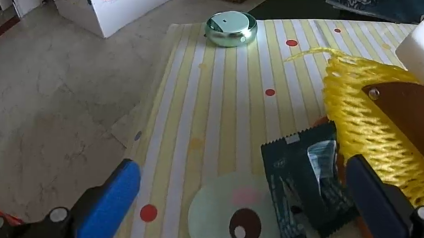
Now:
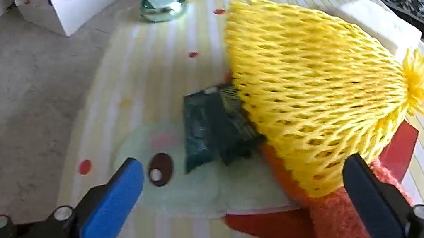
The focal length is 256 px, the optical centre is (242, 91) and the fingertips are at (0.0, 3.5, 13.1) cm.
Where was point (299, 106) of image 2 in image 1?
[404, 175]
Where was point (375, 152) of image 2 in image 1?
out of view
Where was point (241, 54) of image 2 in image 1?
[347, 121]
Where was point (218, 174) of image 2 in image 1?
[310, 236]
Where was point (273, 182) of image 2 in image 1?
out of view
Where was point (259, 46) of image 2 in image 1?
[363, 113]
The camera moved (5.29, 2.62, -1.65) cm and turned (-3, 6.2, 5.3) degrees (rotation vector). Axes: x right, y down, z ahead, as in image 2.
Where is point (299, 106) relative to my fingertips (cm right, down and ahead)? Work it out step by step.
In image 1: (404, 175)
Lens distortion: too large to triangulate
Depth ~ 15.5 cm
Right of the camera = (x - centre x) * depth / focal length = (299 - 242) * 15.5 / 256 = 3.5 cm
Down from the camera = (y - centre y) * depth / focal length = (106 - 91) * 15.5 / 256 = 0.9 cm
Offset = (right, down, depth) - fingertips = (3.5, 0.9, 15.5) - (0.0, 3.5, 13.1) = (3.5, -2.6, 2.4) cm
Between the fingers? no
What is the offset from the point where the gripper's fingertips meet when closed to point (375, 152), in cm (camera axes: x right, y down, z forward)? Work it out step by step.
In image 1: out of view, so can't triangulate
Depth ~ 14.8 cm
Right of the camera ~ 8.7 cm
Down from the camera ~ 4.0 cm
Offset = (right, down, depth) - fingertips = (8.7, 4.0, 14.8) - (0.0, 3.5, 13.1) = (8.7, 0.5, 1.7) cm
Between the fingers? no
